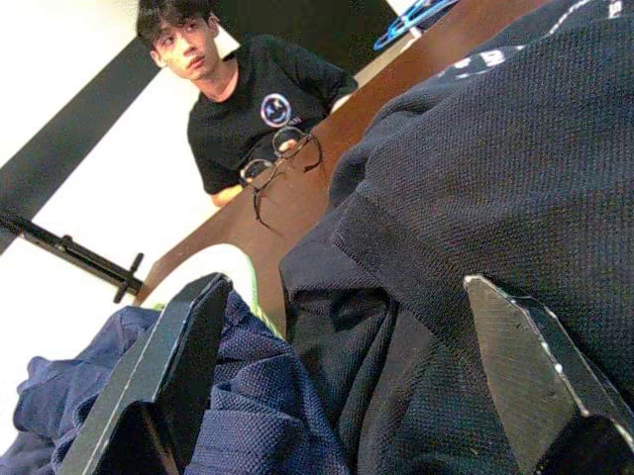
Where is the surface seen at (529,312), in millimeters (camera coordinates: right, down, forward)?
(44, 15, 82)

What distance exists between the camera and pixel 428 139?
124mm

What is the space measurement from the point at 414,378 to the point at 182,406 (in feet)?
0.337

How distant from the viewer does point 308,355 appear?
0.670 feet

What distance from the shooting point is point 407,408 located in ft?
0.488

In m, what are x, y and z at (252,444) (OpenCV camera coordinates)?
(-0.023, 0.073, 0.143)

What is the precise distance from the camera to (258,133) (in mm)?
1014

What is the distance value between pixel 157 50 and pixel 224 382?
94.8cm

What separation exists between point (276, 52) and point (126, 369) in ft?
3.321

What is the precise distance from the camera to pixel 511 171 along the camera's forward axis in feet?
0.348

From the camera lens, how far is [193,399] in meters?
0.082

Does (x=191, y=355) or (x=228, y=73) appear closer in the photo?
(x=191, y=355)

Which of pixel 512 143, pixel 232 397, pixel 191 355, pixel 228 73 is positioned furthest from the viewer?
pixel 228 73

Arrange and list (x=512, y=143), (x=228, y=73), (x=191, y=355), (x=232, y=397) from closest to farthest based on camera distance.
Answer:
(x=191, y=355) < (x=512, y=143) < (x=232, y=397) < (x=228, y=73)

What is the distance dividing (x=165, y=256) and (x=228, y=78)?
45.4 cm

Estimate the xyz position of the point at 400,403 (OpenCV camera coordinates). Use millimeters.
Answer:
(32, 63, 154)

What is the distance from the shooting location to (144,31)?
0.897 metres

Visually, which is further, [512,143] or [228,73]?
[228,73]

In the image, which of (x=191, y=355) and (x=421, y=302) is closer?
(x=191, y=355)

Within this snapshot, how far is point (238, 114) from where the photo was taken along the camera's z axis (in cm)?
100.7

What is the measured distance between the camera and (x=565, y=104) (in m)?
0.101

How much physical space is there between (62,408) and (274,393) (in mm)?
242

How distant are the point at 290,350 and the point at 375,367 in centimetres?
4.0
